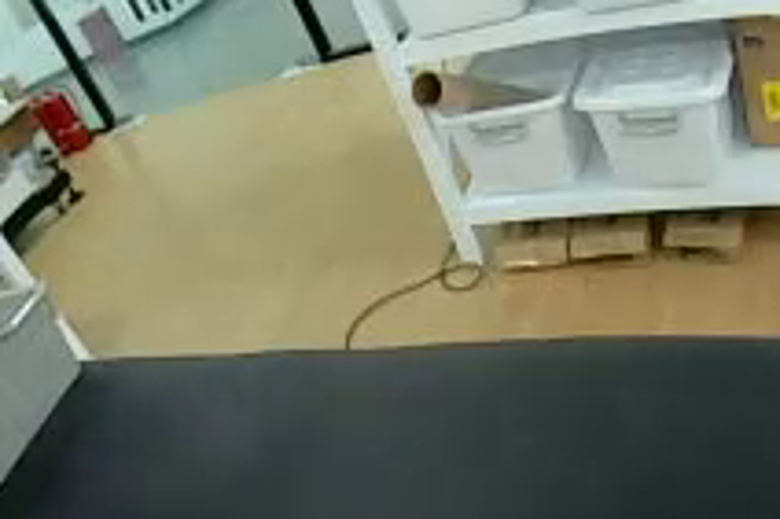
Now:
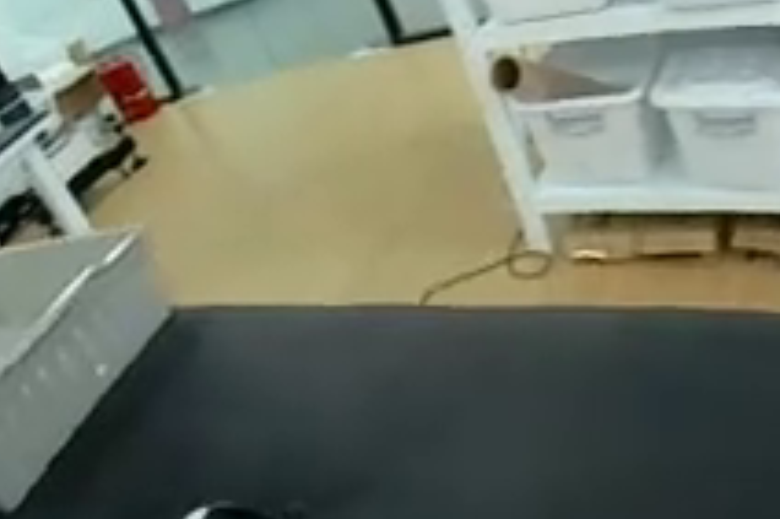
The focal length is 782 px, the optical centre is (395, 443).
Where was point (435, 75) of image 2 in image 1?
[362, 91]
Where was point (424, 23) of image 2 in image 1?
[350, 39]
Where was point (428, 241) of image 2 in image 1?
[361, 260]
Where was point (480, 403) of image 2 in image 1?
[367, 455]
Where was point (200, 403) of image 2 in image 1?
[104, 469]
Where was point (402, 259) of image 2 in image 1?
[337, 280]
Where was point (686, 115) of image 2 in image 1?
[609, 118]
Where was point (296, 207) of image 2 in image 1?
[230, 234]
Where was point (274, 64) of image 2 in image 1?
[205, 88]
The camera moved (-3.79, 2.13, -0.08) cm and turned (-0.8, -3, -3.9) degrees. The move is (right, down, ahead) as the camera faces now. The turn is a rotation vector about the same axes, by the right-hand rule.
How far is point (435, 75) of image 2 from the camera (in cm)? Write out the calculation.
In image 1: (362, 91)
Lens distortion: too large to triangulate
Depth by eye: about 297.7 cm
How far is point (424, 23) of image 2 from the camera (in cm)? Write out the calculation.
In image 1: (350, 39)
Lens distortion: too large to triangulate
Depth by eye: about 334.9 cm
